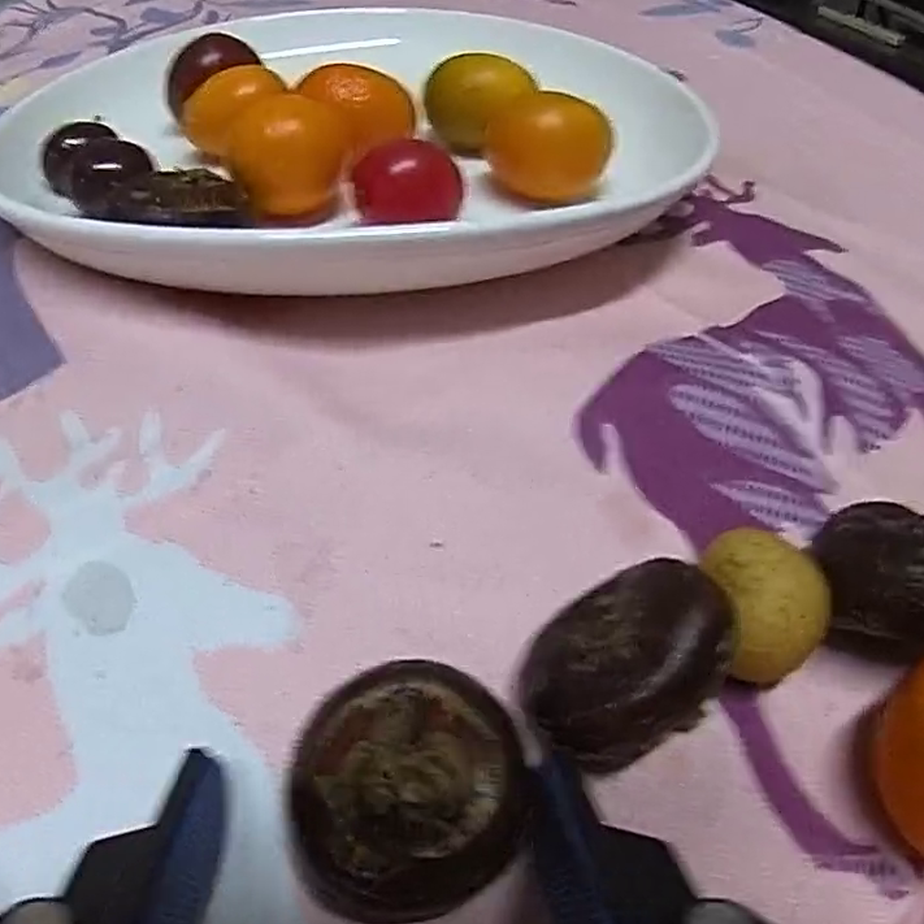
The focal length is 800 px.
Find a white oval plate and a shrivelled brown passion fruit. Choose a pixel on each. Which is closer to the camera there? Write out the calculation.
White oval plate: pixel (569, 241), depth ≈ 17.9 cm
Shrivelled brown passion fruit: pixel (410, 789), depth ≈ 10.7 cm
Compare the depths: 10.7 < 17.9
Closer: shrivelled brown passion fruit
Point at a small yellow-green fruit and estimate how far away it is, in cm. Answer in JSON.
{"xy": [771, 604], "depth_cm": 12.3}
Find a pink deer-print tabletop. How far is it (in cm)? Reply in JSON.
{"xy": [387, 500], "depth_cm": 16.0}
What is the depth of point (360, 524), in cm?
15.7
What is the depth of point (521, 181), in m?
0.219
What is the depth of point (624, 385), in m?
0.176
